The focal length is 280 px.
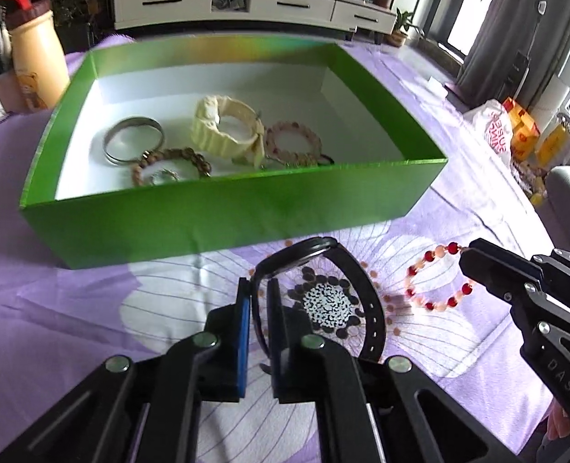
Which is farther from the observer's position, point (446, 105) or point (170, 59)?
point (446, 105)

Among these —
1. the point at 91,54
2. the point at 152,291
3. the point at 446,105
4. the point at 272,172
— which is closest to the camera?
the point at 272,172

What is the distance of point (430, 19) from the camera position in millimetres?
1906

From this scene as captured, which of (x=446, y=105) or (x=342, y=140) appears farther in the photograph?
(x=446, y=105)

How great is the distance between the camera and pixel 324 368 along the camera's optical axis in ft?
0.236

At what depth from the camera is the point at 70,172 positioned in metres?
0.164

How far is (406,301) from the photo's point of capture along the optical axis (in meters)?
0.196

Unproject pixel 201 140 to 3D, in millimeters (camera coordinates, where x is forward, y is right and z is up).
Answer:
(215, -68, 74)

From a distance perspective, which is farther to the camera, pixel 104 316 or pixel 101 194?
pixel 104 316

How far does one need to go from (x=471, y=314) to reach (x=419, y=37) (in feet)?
9.723

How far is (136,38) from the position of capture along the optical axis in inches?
49.37

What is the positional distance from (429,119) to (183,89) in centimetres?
34.9

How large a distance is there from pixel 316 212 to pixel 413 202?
0.313 feet

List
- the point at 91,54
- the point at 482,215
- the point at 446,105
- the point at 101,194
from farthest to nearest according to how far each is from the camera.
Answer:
the point at 446,105, the point at 482,215, the point at 91,54, the point at 101,194

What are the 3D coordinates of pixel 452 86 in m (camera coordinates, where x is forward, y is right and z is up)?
(1.743, 1.379, 1.111)

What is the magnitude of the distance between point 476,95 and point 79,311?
257.0 centimetres

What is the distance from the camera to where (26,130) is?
204 millimetres

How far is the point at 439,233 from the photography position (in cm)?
24.2

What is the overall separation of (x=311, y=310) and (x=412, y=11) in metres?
2.885

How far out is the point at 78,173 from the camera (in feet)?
0.598

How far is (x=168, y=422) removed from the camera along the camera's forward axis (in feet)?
0.159

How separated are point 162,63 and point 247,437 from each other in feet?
1.071

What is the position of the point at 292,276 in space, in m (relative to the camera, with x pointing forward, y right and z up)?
(0.190, 0.005, -0.030)
